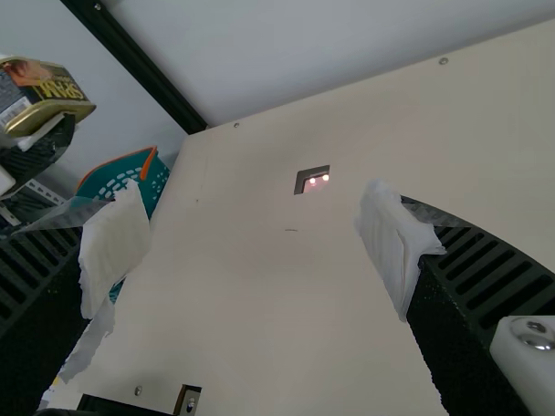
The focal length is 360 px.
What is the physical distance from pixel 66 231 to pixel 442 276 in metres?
0.089

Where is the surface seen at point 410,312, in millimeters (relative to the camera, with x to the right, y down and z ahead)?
(34, 27, 91)

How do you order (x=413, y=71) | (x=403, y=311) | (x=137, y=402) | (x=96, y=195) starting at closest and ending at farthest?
(x=403, y=311), (x=137, y=402), (x=413, y=71), (x=96, y=195)

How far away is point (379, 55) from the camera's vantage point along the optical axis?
2.224 ft

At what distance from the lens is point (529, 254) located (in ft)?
1.256

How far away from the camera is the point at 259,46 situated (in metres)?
0.717

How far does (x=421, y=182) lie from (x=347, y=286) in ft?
0.581

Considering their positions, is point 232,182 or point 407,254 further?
point 232,182

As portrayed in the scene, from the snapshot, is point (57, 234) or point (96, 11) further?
point (96, 11)

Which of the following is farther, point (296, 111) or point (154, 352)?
point (296, 111)

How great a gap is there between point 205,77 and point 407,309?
80.6 cm

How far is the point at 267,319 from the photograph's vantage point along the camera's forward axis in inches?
19.85

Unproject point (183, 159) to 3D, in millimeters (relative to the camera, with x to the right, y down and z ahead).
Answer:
(-227, -117, 858)

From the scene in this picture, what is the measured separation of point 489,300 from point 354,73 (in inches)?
28.33

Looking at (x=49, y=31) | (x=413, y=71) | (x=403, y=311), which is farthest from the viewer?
(x=49, y=31)

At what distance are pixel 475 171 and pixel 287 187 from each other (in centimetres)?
29.0

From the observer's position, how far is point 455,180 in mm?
472

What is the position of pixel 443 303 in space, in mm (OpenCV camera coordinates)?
(35, 20, 75)

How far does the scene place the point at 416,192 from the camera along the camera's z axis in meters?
0.492

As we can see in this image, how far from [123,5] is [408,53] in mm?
564

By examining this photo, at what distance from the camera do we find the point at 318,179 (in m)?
0.599

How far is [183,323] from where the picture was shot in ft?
1.898

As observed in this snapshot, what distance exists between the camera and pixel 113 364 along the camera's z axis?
61.0cm
